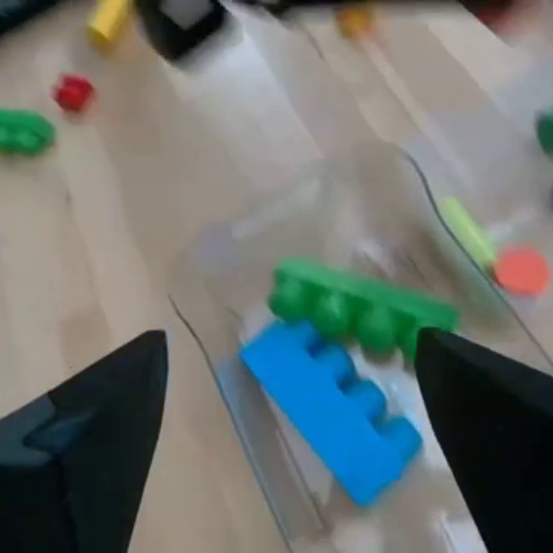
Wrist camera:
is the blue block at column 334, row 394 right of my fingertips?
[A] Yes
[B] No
[A]
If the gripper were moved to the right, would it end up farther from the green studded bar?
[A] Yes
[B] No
[B]
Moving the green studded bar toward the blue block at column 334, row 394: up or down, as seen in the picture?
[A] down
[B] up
[A]
